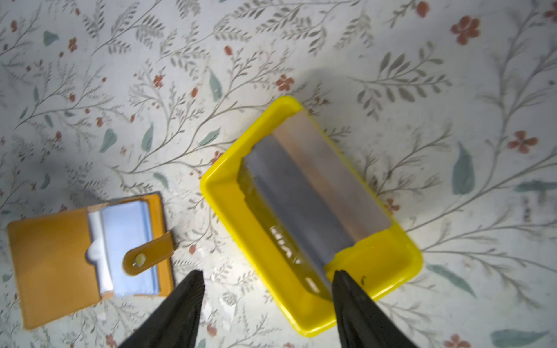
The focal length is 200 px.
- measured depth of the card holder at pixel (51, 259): 8.0 inches.
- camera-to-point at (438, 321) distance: 5.7 inches.
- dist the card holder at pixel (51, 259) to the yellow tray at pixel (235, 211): 8.4 inches.
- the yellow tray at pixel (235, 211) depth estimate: 6.4 inches.
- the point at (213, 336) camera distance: 8.0 inches.
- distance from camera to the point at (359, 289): 3.1 inches.
